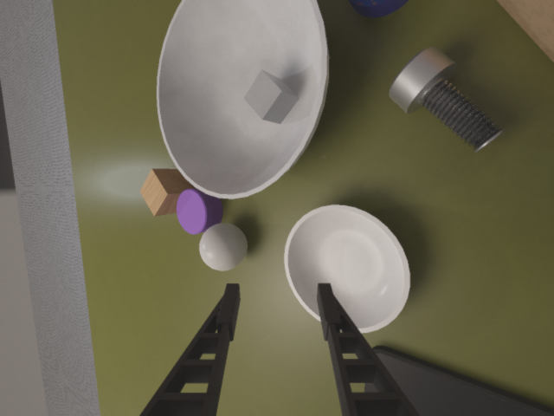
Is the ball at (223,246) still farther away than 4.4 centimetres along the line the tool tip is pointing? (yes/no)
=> Yes.
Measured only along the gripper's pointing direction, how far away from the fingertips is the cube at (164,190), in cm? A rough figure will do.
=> 15 centimetres.
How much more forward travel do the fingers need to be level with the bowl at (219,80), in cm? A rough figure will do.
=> 17 centimetres.
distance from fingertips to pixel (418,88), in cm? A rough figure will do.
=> 12 centimetres.
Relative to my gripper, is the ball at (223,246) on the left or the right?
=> Left.
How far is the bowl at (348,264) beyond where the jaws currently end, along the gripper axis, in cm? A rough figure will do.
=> 7 centimetres.
